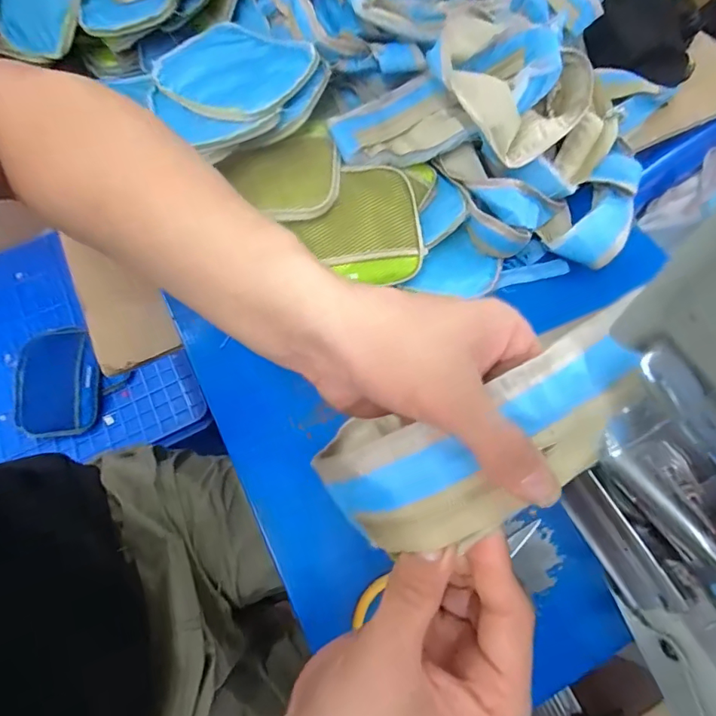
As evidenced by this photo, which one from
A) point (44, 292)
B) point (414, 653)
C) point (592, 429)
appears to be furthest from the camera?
point (44, 292)

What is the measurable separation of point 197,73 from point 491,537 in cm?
59.7

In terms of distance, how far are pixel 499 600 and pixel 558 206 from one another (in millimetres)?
499

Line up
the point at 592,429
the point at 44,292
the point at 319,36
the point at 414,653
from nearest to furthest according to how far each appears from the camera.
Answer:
the point at 414,653, the point at 592,429, the point at 319,36, the point at 44,292

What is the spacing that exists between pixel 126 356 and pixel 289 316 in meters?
0.432

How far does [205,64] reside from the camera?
0.557m

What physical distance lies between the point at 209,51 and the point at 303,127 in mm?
161

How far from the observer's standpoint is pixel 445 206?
0.532m

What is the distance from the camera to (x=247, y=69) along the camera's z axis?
1.799 ft

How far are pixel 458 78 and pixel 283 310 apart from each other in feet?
1.301

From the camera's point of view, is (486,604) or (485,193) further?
(485,193)

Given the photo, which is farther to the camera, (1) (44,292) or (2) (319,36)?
(1) (44,292)

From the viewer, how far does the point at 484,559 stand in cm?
20.3

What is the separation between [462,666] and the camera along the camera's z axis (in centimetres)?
20.0

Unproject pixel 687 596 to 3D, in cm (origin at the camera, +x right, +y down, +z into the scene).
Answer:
(14.0, 10.1, 19.9)

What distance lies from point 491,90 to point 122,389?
0.763 metres

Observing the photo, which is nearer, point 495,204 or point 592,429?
point 592,429

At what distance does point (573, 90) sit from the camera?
560 mm

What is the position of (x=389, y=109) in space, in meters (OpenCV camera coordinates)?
(0.036, -0.284, 0.535)

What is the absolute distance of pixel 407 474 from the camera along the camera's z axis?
20.3 centimetres

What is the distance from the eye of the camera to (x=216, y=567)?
0.479 m

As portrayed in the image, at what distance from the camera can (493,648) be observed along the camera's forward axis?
19.4cm

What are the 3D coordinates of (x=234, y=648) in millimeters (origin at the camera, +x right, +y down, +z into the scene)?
(-124, 294, 473)
